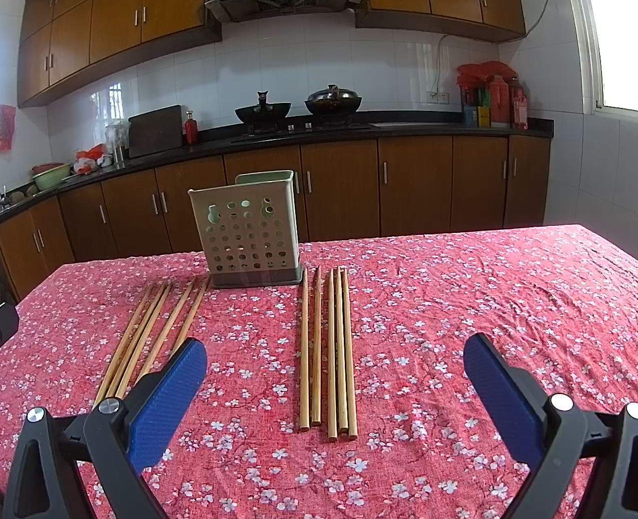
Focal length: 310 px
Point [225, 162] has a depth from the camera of 142 cm.
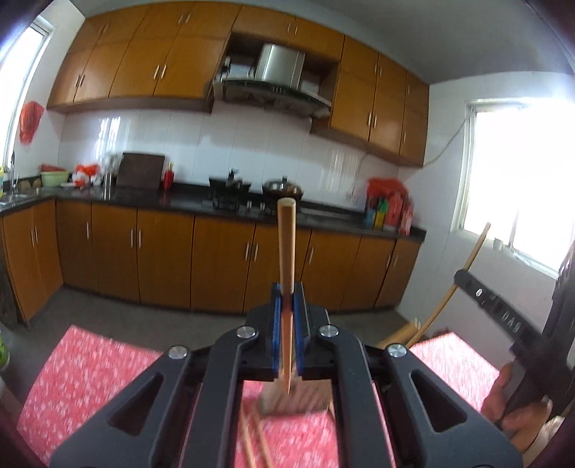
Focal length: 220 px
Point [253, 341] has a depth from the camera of 7 cm.
